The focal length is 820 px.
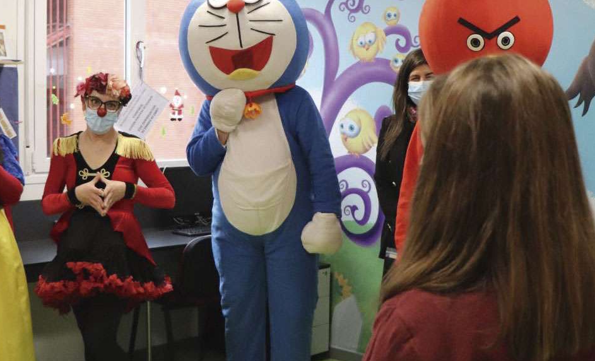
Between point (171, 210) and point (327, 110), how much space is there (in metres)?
1.02

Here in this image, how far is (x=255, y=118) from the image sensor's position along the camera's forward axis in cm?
319

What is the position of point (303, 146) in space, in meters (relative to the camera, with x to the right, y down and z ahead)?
(0.02, -0.13, 3.19)

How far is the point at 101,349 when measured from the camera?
10.4 feet

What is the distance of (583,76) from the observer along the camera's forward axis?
3526 millimetres

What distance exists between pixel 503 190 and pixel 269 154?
2286 mm

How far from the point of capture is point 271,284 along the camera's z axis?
3228 millimetres

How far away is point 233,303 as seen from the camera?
3.25 m

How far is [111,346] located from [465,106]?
2.57 m

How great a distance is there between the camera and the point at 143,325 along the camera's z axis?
14.4 feet

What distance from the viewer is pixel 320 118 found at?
3202mm

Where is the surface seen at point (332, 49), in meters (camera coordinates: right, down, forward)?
(0.19, -0.71, 4.48)

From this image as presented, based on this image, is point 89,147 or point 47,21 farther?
point 47,21

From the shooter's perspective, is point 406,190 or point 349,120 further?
point 349,120

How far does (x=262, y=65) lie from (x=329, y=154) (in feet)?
1.39

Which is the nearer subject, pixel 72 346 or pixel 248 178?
pixel 248 178

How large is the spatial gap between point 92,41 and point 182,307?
4.79 ft

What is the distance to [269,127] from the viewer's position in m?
3.18

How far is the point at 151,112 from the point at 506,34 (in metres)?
1.48

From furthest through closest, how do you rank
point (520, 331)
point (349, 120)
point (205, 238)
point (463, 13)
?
point (349, 120)
point (205, 238)
point (463, 13)
point (520, 331)

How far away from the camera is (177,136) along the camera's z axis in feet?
15.2

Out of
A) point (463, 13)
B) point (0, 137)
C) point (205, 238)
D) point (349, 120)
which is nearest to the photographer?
point (463, 13)

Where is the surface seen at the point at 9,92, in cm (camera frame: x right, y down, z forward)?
(-134, -41, 375)
